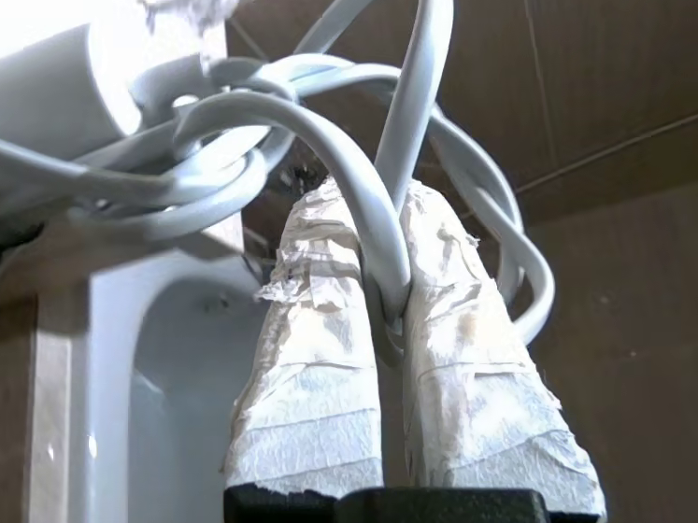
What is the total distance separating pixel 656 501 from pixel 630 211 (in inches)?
22.99

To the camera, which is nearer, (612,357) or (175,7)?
(175,7)

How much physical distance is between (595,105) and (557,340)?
1.832ft

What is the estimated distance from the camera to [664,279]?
125.6cm

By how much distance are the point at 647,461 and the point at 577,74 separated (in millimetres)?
772

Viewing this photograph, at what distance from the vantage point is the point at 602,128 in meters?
1.020

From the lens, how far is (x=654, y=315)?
1.248 m

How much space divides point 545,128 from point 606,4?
287 mm

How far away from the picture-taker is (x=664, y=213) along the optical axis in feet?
4.228

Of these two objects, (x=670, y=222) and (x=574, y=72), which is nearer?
(x=574, y=72)

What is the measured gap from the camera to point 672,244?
1266mm

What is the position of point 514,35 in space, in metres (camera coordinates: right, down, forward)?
(0.212, -0.292, 0.767)

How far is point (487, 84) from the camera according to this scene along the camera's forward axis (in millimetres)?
866

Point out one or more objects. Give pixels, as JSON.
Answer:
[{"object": "hair dryer", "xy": [6, 114]}, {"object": "white cord", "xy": [377, 205]}]

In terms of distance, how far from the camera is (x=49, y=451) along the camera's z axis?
602mm

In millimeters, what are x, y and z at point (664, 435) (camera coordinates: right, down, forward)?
(607, 335, 1189)

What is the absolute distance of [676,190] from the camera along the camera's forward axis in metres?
1.288

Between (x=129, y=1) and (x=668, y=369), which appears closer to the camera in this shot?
(x=129, y=1)
